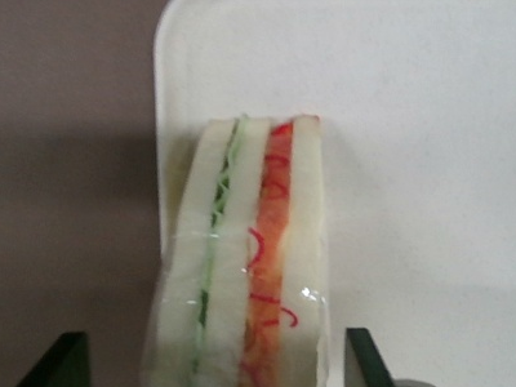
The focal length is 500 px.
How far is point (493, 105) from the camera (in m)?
0.21
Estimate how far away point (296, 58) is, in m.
0.21
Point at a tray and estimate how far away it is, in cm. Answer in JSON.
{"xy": [492, 112], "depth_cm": 21.3}
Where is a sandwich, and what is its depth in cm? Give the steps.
Position in the image: (244, 293)
Opposite edges: (157, 293), (328, 296)
Size in pixels = sqrt((328 - 157)**2 + (296 - 293)**2) = 171 px
Real size ~ 5.4 cm
Depth = focal length * real size / size in pixels = 500 * 5.4 / 171 = 15.8 cm
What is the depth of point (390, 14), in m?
0.21
